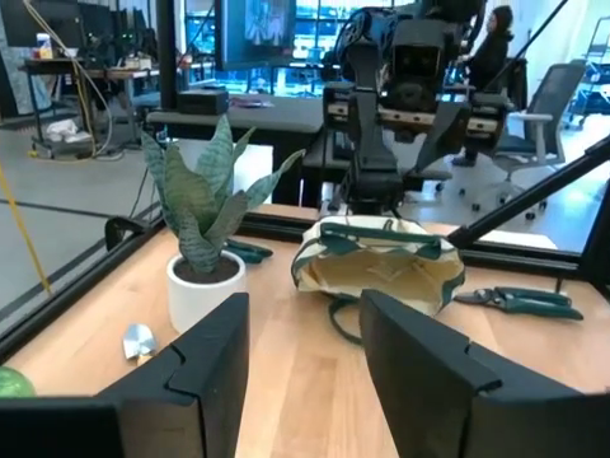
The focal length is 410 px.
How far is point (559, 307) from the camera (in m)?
0.546
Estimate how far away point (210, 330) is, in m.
0.081
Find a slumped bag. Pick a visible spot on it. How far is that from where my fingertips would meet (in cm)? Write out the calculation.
Where the fingertips would meet: at (302, 305), depth ≈ 11.0 cm
Slumped bag: at (378, 260), depth ≈ 52.9 cm
Ahead = object depth − fingertip depth = 52.9 − 11.0 = 41.9 cm
Right of the fingertips ≈ 13.7 cm
Down from the fingertips ≈ 1.6 cm
Total distance = √(ahead² + right² + down²) = √(41.9² + 13.7² + 1.6²) = 44.1 cm
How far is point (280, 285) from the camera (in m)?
0.601
